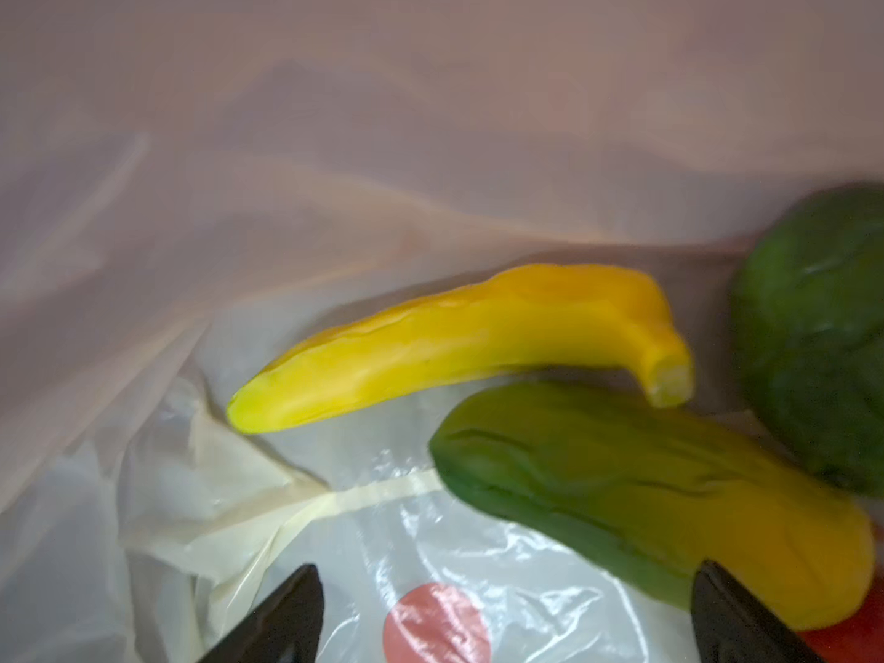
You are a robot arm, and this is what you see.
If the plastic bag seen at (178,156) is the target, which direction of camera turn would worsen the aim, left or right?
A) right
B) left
A) right
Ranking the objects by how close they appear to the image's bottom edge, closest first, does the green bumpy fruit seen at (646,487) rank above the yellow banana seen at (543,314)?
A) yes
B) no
A) yes
